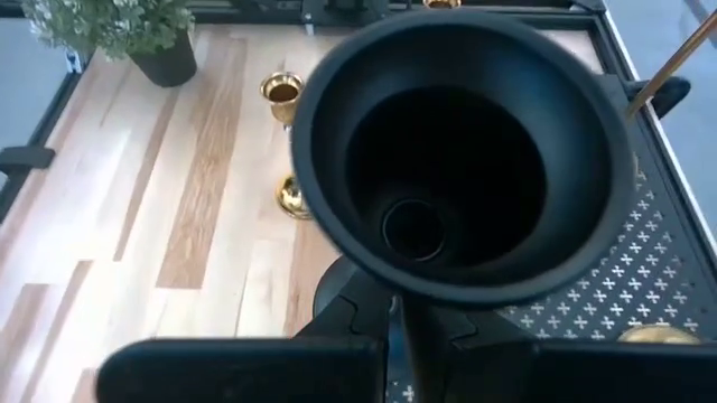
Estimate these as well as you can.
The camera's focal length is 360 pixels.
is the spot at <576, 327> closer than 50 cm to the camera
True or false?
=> True
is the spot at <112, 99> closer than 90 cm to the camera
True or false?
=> True
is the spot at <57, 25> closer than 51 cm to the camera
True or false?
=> True
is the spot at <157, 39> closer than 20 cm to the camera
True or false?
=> False
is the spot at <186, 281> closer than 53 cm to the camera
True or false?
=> True
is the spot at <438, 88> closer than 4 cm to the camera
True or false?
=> False
